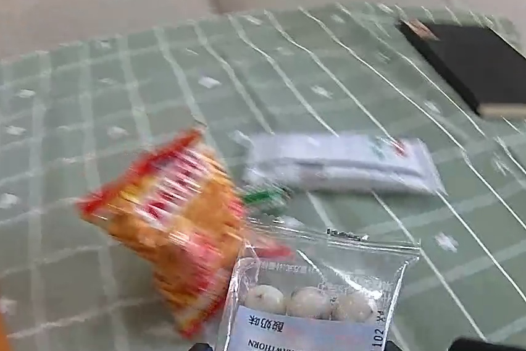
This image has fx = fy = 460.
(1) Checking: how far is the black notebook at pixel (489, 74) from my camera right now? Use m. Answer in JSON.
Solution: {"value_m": 0.450}
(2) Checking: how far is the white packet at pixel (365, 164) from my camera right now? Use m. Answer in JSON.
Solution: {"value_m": 0.328}
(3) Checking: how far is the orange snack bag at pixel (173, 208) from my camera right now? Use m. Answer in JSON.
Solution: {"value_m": 0.232}
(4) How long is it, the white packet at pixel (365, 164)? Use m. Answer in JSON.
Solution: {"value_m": 0.142}
